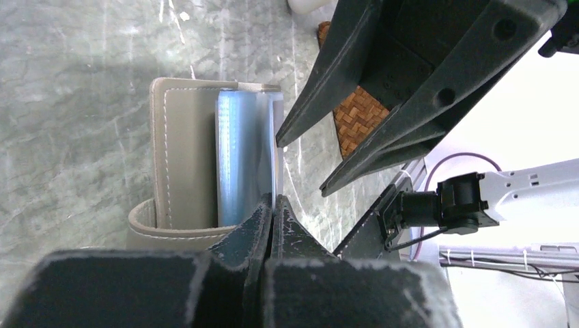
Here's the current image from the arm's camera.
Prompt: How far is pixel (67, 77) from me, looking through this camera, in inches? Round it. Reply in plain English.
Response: Depth: 6 inches.

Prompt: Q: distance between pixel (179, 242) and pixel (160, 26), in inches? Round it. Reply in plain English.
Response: I get 6 inches.

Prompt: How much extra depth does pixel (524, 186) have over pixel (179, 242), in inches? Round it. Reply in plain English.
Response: 12 inches farther.

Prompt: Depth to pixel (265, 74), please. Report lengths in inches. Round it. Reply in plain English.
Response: I'd estimate 11 inches.

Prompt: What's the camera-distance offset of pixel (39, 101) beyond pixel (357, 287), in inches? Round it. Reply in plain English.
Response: Pixel (39, 101) sits 4 inches further back.

